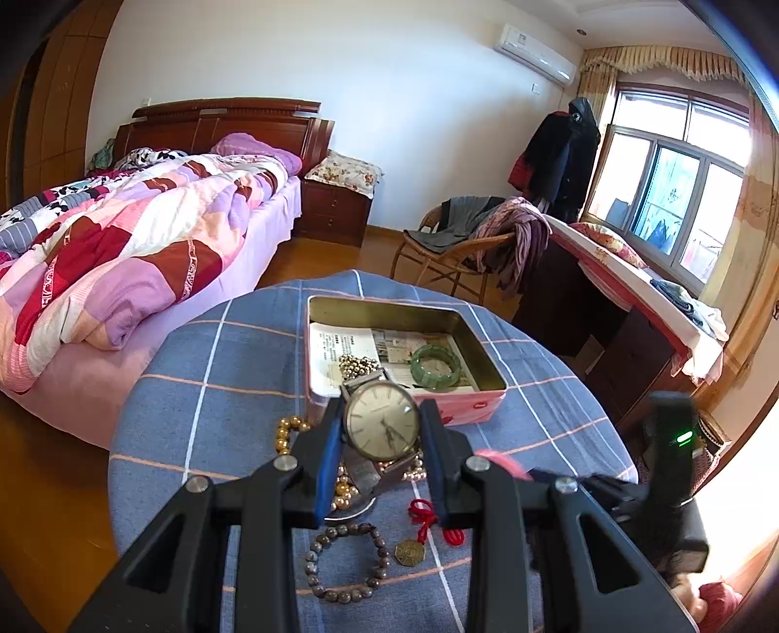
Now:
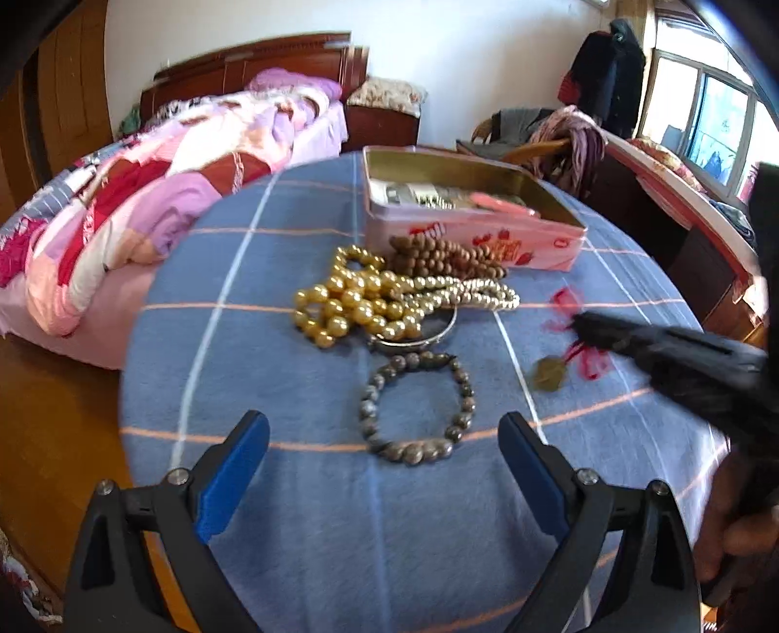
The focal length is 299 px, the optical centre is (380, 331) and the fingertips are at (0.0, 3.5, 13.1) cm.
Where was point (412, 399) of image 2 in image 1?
[343, 556]
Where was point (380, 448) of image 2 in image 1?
[321, 594]
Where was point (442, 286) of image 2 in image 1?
[366, 471]
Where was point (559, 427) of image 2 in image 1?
[458, 569]
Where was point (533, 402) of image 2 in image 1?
[438, 553]
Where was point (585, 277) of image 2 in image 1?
[503, 423]
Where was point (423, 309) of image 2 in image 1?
[350, 493]
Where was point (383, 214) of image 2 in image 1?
[320, 401]
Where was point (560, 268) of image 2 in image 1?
[479, 420]
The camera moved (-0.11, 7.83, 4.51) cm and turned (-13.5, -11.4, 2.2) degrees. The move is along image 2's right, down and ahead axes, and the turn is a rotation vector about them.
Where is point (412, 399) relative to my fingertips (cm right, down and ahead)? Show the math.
In image 1: (343, 556)
Lens distortion: too large to triangulate
Estimated depth ~ 14.5 cm
Right of the camera = (x - centre x) * depth / focal length = (412 - 380) * 14.5 / 299 = 1.6 cm
Down from the camera = (y - centre y) * depth / focal length = (399 - 331) * 14.5 / 299 = 3.3 cm
From the fingertips = (right, down, depth) - fingertips = (1.6, 3.3, 14.5) - (0.0, 3.5, 13.1) = (1.6, -0.2, 1.4) cm
If I closed now, would that point be between the fingertips? maybe
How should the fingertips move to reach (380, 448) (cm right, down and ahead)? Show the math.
In image 1: (321, 594)
Lens distortion: too large to triangulate
Estimated depth ~ 12.4 cm
Right of the camera ~ 0.0 cm
Down from the camera ~ 5.1 cm
From the fingertips = (right, down, depth) - fingertips = (0.0, 5.1, 12.4) - (0.0, 3.5, 13.1) = (0.0, 1.6, -0.7) cm
If I closed now, would that point be between the fingertips? maybe
